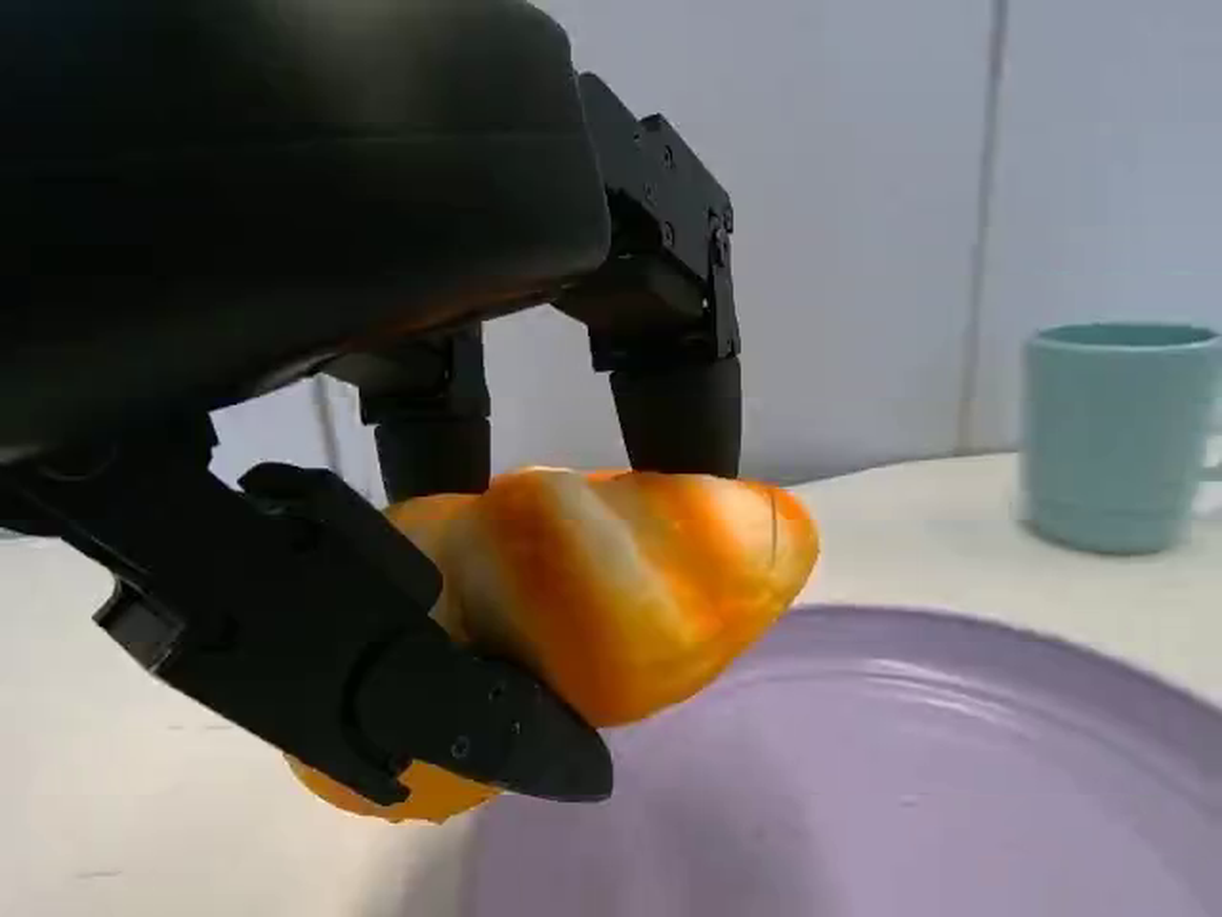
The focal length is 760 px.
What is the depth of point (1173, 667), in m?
0.259
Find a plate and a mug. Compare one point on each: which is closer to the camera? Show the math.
Plate: pixel (917, 784), depth: about 20.8 cm
Mug: pixel (1117, 436), depth: about 32.2 cm
Comparison: 20.8 < 32.2
Closer: plate
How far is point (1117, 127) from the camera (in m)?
0.411
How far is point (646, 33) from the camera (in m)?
0.385
